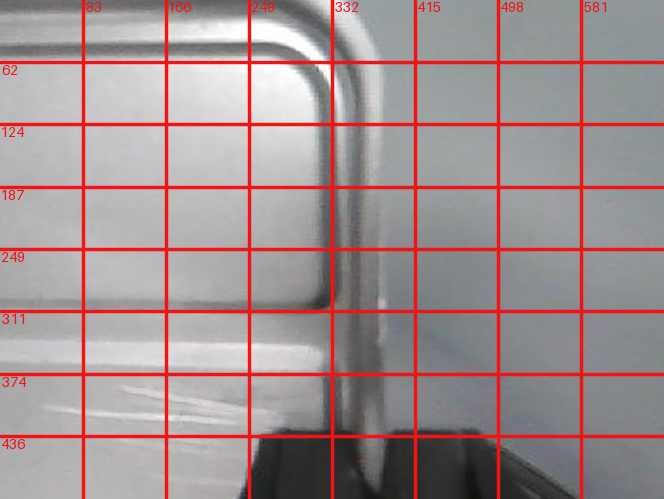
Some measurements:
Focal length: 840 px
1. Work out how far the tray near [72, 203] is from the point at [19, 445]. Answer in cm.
~3.9 cm
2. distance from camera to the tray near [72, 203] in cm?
~12.1 cm
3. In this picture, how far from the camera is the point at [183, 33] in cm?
~11.3 cm
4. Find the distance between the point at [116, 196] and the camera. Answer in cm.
~12.0 cm
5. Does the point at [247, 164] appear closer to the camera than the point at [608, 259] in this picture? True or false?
true
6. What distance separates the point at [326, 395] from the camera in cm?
~12.1 cm
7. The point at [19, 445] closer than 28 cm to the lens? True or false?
true
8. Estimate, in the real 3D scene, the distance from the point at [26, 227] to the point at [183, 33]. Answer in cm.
~3.7 cm
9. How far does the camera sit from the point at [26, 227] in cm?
~12.3 cm
